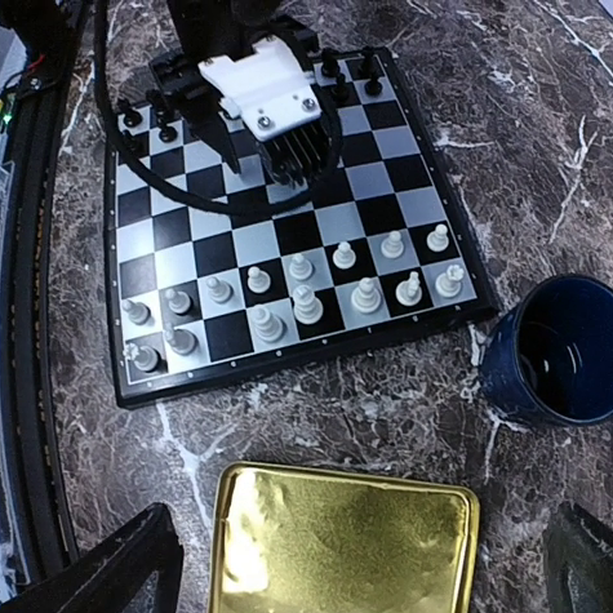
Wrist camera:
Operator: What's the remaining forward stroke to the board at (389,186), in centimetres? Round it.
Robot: 28 cm.
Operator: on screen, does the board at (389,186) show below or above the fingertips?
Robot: Above.
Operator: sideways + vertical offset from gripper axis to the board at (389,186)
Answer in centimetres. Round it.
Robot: 2 cm right, 3 cm up.
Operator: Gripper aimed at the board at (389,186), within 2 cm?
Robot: No.
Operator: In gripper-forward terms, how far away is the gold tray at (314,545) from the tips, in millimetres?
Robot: 111 mm.
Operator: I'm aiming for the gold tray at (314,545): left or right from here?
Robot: Left.
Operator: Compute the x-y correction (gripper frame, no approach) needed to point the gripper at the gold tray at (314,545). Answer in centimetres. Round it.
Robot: 3 cm left, 17 cm down.
